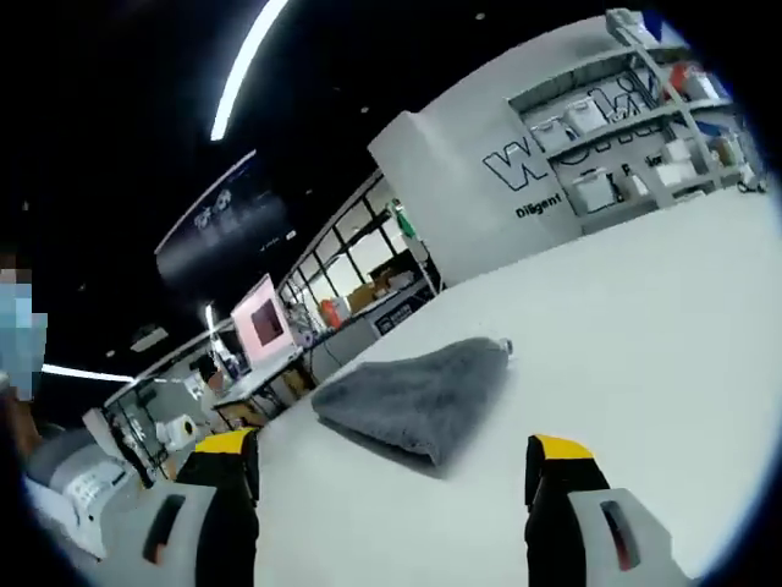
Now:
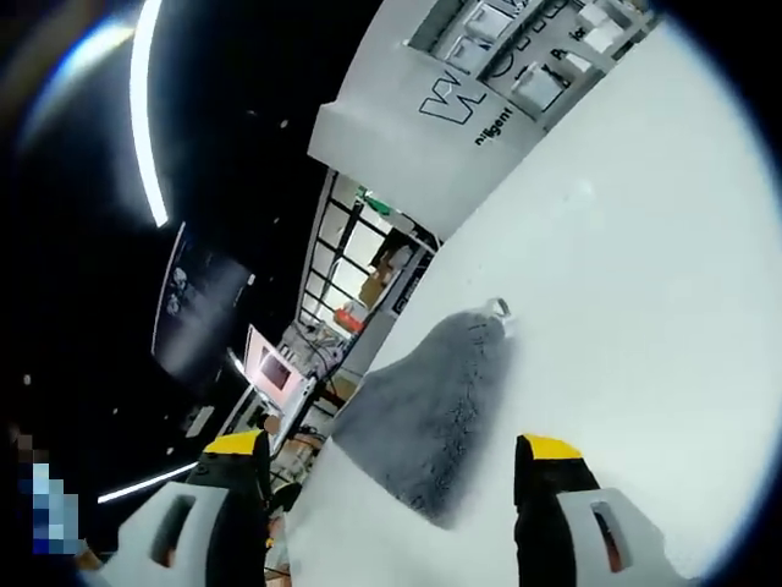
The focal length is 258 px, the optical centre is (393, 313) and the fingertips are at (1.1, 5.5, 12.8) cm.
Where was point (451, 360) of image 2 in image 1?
[460, 370]
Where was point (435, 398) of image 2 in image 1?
[434, 395]
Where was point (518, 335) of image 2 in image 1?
[517, 370]
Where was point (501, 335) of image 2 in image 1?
[504, 366]
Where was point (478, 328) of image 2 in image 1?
[494, 352]
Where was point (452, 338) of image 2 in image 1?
[470, 352]
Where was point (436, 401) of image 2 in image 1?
[435, 398]
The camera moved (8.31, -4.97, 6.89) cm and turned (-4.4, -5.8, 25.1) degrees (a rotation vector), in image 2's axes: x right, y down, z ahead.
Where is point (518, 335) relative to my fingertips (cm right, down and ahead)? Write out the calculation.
Match in image 1: (517, 370)
Lens distortion: small
Corrected for the turn = (517, 370) rotated by (4.4, 5.8, -25.1) degrees = (558, 286)
Shift in y = 286 - 335 = -49 px
Pixels from centre = 286 - 313 = -27 px
Depth = (focal length * move down - pixels from centre * move ahead) / shift = (258 * (-4.97) - (-27) * 6.89) / (-49) = (-1282.26 - (-186.03)) / (-49) = -1096.23 / (-49) = 22.4 cm
Right of the camera ~ 11.9 cm
Down from the camera ~ 2.1 cm
Offset = (right, down, depth) - fingertips = (11.9, 2.1, 22.4) - (1.1, 5.5, 12.8) = (10.8, -3.4, 9.6) cm
Between the fingers? no
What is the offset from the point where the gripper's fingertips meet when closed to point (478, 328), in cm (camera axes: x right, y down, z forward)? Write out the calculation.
Match in image 1: (494, 352)
Lens distortion: too large to triangulate
Depth by eye ~ 20.9 cm
Right of the camera ~ 7.2 cm
Down from the camera ~ 1.3 cm
Offset = (right, down, depth) - fingertips = (7.2, 1.3, 20.9) - (1.1, 5.5, 12.8) = (6.1, -4.2, 8.1) cm
Between the fingers? no
